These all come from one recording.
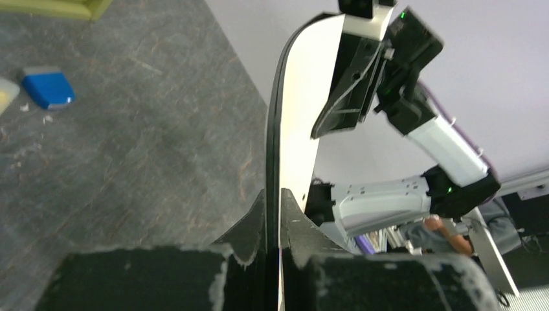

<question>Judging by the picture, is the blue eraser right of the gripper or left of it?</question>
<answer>left</answer>
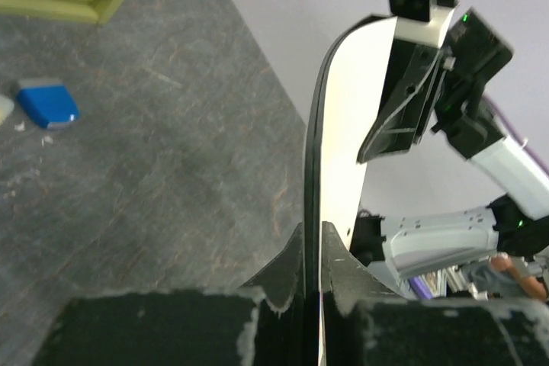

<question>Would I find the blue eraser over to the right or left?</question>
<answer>left</answer>
